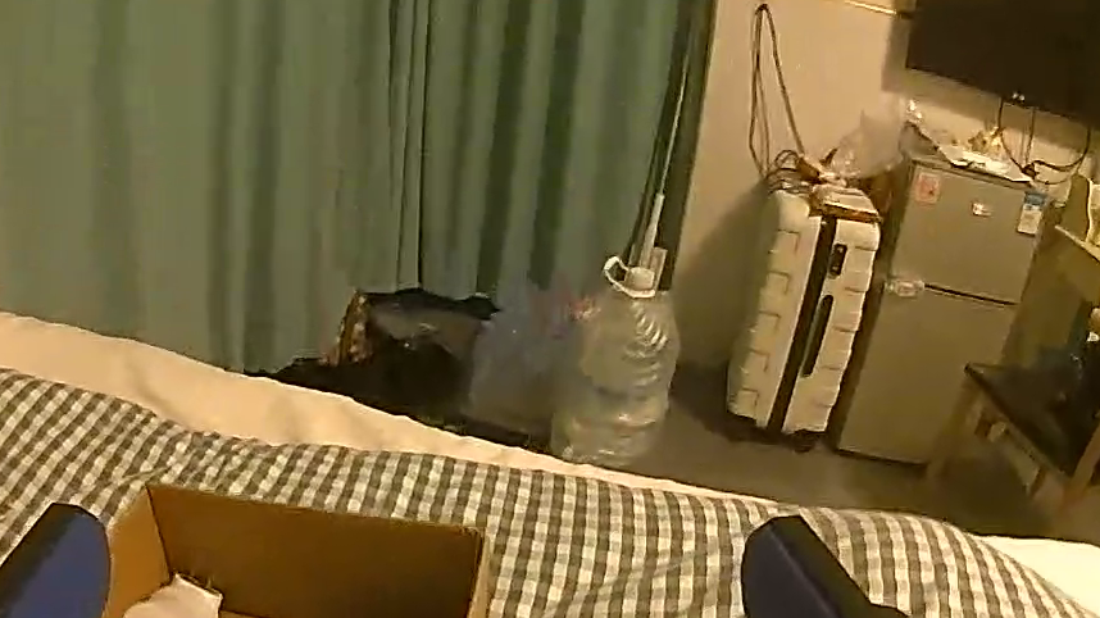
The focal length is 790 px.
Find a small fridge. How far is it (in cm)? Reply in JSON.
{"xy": [959, 231], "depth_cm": 162.8}
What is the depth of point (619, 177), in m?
2.315
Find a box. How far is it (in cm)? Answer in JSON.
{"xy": [298, 578], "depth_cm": 45.9}
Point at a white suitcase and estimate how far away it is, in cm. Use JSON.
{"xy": [803, 317], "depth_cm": 179.1}
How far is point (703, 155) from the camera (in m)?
2.175
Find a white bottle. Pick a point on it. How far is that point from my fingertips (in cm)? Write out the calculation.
Where the fingertips would meet: at (438, 507), depth ≈ 12.9 cm
White bottle: at (610, 404), depth ≈ 176.6 cm
Ahead = object depth − fingertip depth = 176.6 − 12.9 = 163.7 cm
Right of the fingertips ≈ 40.6 cm
Down from the fingertips ≈ 22.6 cm
Straight-line distance = √(ahead² + right² + down²) = √(163.7² + 40.6² + 22.6²) = 170.2 cm
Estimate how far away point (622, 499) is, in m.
0.598
